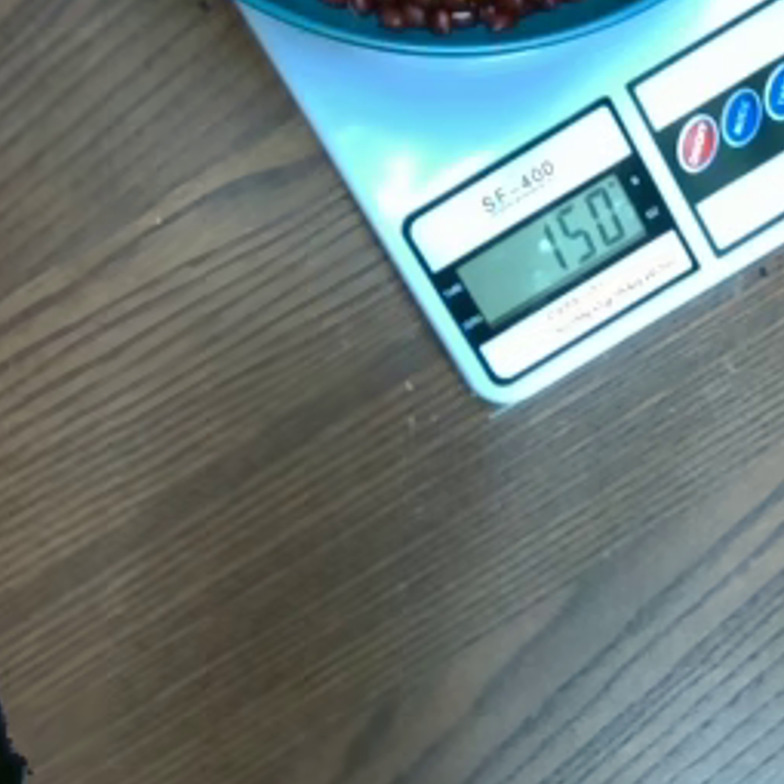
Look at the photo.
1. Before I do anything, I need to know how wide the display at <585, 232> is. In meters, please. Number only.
0.022
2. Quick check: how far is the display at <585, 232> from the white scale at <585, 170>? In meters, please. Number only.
0.017
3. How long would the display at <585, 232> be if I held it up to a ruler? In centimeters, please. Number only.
5.2
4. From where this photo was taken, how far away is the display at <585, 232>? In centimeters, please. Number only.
28.6
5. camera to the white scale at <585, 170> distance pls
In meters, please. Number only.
0.280
